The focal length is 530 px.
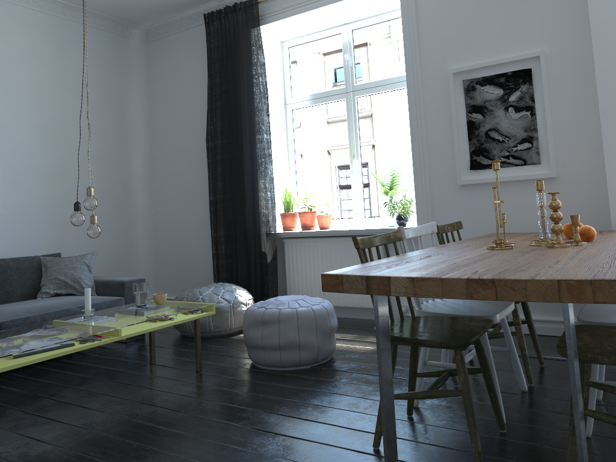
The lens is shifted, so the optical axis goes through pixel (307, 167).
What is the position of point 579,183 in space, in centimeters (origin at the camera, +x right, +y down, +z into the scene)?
(182, 11, 357)

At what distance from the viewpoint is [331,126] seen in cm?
524

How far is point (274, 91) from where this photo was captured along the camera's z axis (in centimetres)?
542

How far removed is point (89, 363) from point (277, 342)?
1.40 metres

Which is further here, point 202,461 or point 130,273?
point 130,273

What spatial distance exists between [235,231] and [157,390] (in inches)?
86.8

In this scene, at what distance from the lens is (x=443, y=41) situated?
13.5ft

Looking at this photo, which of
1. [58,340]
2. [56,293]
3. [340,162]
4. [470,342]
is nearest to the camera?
[470,342]

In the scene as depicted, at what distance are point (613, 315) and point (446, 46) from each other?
2501 mm

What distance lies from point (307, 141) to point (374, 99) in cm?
84

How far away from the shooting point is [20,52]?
4837 millimetres

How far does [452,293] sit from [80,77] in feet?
15.8

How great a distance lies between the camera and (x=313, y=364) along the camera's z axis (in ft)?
10.6

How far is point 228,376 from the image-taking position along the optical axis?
10.2 ft

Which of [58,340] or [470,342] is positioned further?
[58,340]

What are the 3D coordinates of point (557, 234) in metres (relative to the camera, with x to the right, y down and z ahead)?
(1.11, 0.30, 2.36)

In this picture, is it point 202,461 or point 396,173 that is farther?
point 396,173

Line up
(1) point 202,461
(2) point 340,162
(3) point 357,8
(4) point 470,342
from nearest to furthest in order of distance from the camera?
(4) point 470,342 < (1) point 202,461 < (3) point 357,8 < (2) point 340,162

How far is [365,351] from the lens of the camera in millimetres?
3504

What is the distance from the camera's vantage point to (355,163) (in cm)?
504

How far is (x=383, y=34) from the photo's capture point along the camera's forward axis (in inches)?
195

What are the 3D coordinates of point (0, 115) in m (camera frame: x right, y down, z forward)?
(-2.69, -0.46, 4.63)

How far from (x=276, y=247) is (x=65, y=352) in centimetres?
250
